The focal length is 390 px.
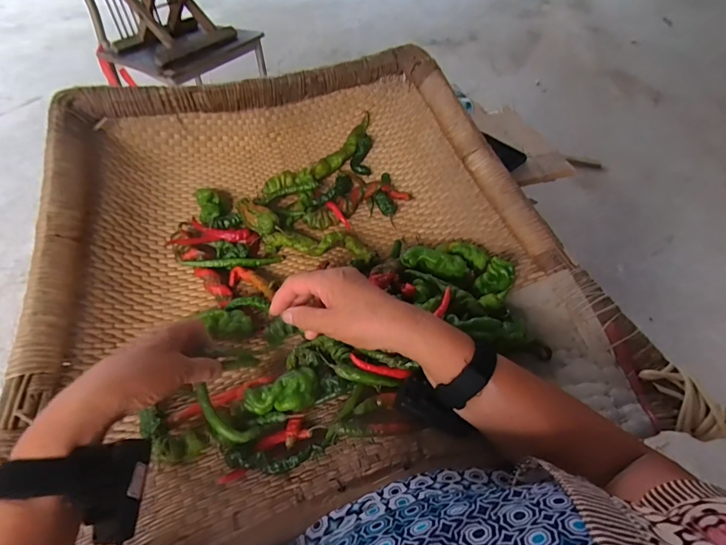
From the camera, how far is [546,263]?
1.587 feet

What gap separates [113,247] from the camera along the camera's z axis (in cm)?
50.5

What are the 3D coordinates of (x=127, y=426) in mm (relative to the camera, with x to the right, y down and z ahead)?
(-239, 157, 398)

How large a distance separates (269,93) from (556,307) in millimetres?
510

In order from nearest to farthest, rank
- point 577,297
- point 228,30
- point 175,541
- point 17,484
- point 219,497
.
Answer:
point 17,484 < point 175,541 < point 219,497 < point 577,297 < point 228,30

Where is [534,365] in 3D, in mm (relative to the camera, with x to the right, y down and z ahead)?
(190, 103, 433)

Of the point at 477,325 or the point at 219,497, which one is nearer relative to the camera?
the point at 219,497

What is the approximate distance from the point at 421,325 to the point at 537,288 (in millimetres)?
236

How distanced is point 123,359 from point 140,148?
0.437 metres

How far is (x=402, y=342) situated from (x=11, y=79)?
2.603 metres

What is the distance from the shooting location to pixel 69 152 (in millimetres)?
497

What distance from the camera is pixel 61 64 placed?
202.8 cm

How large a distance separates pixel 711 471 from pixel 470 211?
0.841 metres

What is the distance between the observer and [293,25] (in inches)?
90.33

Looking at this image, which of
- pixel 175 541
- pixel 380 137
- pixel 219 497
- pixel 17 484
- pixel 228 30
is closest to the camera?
pixel 17 484

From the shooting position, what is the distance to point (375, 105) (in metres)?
0.682

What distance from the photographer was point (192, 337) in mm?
363

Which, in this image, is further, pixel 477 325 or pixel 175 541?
pixel 477 325

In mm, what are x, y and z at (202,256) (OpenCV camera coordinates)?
(-214, -21, 521)

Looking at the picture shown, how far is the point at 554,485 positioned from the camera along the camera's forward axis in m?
0.251

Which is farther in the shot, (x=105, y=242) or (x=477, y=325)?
(x=105, y=242)

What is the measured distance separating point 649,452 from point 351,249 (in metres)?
0.381

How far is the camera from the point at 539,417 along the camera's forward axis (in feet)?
1.022
